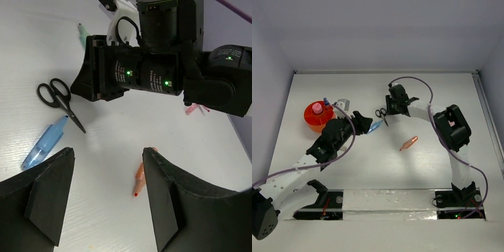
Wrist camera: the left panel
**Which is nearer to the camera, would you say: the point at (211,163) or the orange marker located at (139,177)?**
the orange marker located at (139,177)

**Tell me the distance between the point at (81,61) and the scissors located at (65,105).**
approx. 119mm

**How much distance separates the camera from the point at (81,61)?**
approx. 434mm

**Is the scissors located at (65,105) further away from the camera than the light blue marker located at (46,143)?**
yes

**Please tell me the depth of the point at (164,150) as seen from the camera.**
approx. 469mm

